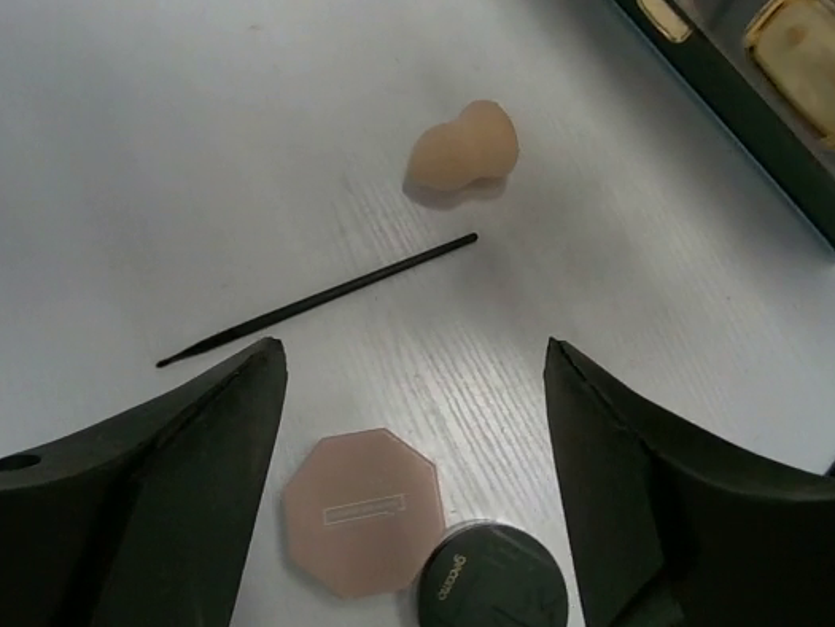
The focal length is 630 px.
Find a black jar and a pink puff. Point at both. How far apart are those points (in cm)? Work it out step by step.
Black jar: pixel (485, 588), depth ≈ 24.9 cm
Pink puff: pixel (466, 150), depth ≈ 29.9 cm
Offset across the image ≈ 18.6 cm
Depth offset = 29.9 - 24.9 = 5.0 cm
Distance = √(offset across the image² + depth offset²) = √(18.6² + 5.0²) = 19.3 cm
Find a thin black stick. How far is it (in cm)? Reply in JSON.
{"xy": [312, 303], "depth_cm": 29.6}
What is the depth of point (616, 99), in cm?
35.2
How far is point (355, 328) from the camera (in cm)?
29.7
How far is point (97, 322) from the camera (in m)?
0.282
